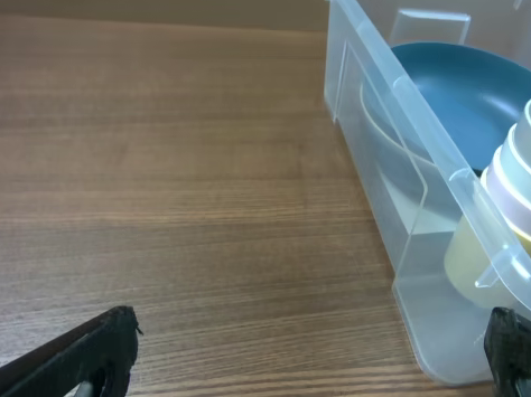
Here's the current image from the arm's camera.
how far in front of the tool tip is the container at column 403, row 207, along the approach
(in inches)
Around 5.8 in
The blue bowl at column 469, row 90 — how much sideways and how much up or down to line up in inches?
Right by 6.8 in, up by 0.1 in
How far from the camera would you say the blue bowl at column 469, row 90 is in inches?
Around 15.6 in
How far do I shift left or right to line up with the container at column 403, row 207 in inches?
Right by 2.5 in
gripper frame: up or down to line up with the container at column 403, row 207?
Down
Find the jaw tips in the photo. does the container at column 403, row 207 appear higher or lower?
Higher
